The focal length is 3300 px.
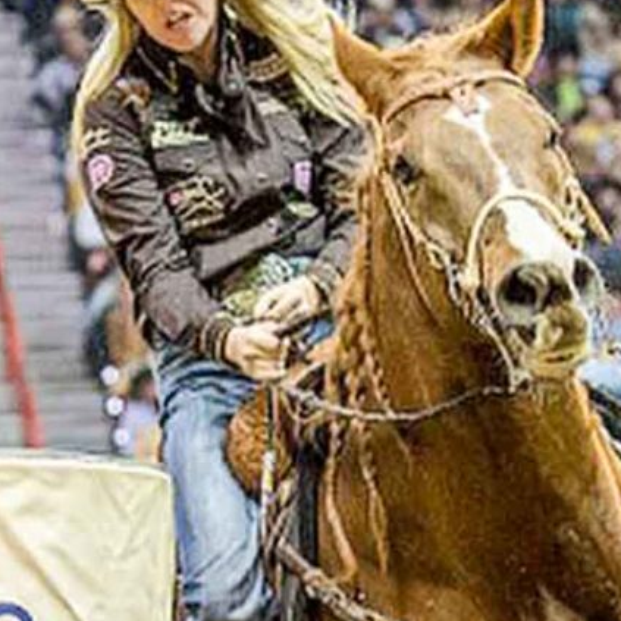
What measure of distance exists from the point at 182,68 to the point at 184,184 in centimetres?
25

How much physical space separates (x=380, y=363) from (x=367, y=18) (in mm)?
16391

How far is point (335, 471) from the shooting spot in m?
6.59

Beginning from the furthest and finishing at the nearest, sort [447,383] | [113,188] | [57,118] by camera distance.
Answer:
[57,118]
[113,188]
[447,383]

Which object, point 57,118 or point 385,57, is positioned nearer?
point 385,57

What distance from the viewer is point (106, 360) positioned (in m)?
19.0

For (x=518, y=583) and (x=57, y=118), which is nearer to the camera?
(x=518, y=583)

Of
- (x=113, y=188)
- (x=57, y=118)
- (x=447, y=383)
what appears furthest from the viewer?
(x=57, y=118)

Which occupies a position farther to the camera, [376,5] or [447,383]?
[376,5]

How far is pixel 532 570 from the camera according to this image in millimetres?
6125

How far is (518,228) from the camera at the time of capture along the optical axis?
5.50 meters

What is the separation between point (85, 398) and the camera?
19673 millimetres

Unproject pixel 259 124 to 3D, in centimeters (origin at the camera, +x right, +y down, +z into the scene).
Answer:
(-11, -41, 720)

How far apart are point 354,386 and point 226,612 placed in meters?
0.68

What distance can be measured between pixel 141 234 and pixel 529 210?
168 centimetres

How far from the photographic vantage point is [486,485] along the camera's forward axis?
607 centimetres

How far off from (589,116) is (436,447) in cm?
1576

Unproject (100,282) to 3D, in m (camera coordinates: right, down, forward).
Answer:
(-1.25, -0.17, 19.58)

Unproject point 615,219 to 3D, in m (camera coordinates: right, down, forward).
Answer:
(1.88, -0.56, 20.41)

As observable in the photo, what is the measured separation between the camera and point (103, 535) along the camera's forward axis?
5505 mm

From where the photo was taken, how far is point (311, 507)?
6.69 metres

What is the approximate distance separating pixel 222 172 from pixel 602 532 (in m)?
1.45

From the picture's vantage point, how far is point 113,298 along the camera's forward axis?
18.9m
